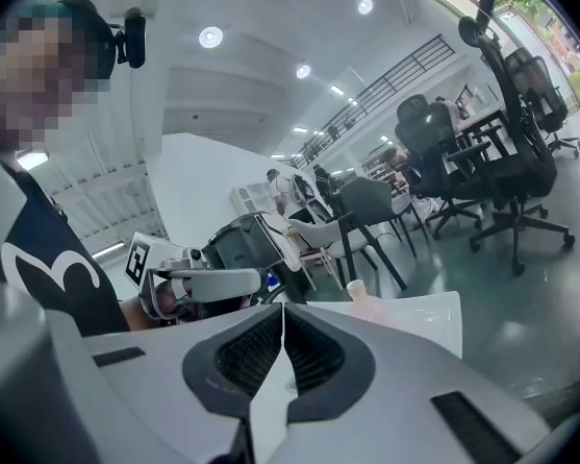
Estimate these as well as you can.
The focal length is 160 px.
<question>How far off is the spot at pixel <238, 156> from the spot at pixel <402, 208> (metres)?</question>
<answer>about 3.38 meters</answer>
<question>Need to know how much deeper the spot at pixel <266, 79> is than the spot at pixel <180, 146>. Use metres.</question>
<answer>about 1.38 meters</answer>
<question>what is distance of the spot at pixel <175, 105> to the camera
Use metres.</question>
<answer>about 3.09 meters</answer>
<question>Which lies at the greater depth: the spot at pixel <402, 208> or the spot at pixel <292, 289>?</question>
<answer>the spot at pixel <402, 208></answer>
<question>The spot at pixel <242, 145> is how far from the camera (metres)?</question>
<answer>about 5.96 meters</answer>
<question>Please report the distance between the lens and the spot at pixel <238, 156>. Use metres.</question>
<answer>about 3.29 meters</answer>
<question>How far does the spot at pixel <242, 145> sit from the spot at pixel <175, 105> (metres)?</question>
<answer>about 3.13 meters</answer>
